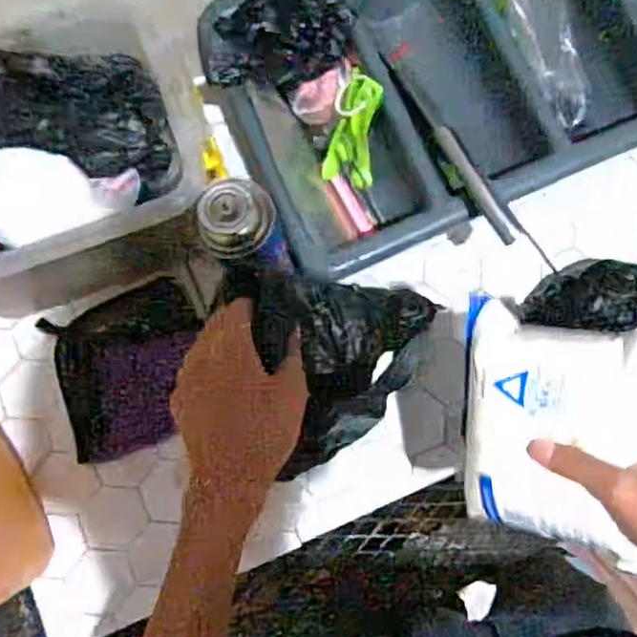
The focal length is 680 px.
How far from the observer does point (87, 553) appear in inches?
25.93

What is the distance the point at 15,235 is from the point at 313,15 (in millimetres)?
327

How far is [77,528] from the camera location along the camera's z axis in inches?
26.05

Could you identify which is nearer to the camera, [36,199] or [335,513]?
[36,199]

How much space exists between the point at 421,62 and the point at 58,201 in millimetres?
399

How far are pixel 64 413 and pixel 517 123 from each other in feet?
1.724

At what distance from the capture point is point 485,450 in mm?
444

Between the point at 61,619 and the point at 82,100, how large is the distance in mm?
467

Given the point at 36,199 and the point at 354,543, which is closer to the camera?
the point at 36,199

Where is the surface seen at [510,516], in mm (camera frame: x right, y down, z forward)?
(131, 134, 445)

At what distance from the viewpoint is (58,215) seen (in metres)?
0.568

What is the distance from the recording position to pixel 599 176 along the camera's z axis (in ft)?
2.285

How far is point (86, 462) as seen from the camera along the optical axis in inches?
26.40

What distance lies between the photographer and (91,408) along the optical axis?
0.684 metres

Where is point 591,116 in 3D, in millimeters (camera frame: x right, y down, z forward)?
(275, -203, 666)

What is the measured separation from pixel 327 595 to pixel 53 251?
1.262ft

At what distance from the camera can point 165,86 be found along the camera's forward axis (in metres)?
0.562

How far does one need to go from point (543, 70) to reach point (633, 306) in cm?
26.0

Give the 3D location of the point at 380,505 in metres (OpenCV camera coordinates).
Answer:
(0.062, 0.185, 0.656)

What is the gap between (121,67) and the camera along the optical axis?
1.852 feet
